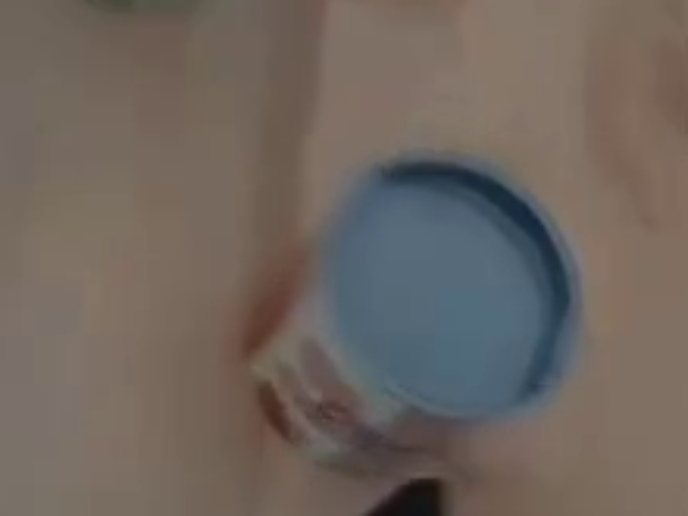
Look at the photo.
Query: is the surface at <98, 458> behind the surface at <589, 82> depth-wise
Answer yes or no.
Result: no
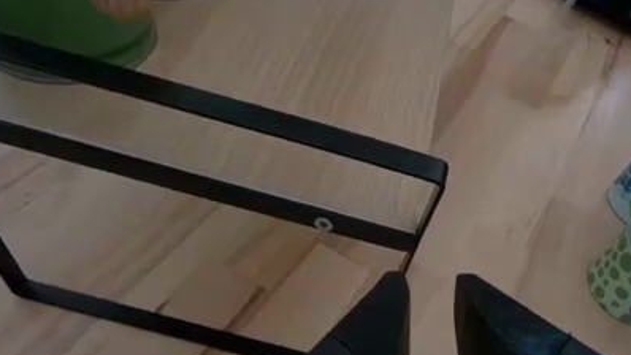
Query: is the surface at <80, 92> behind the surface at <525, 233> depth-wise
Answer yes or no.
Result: no
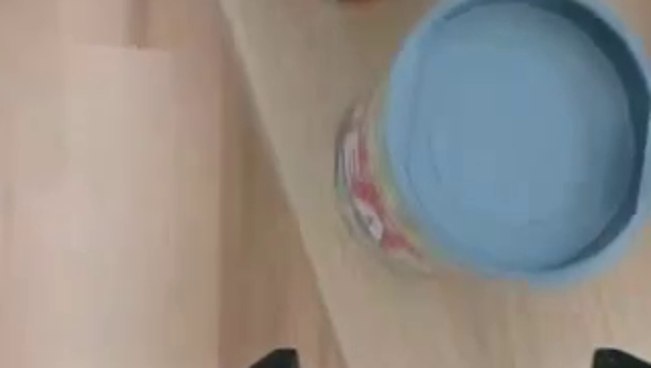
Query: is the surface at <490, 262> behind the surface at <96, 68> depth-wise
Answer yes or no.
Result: no
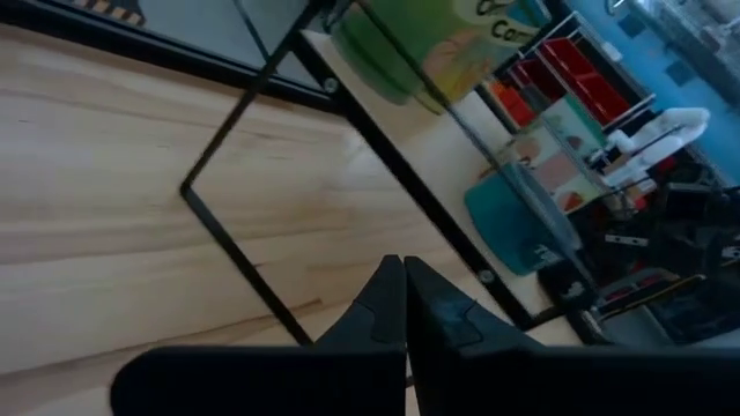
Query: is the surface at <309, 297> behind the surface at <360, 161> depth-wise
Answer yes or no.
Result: no
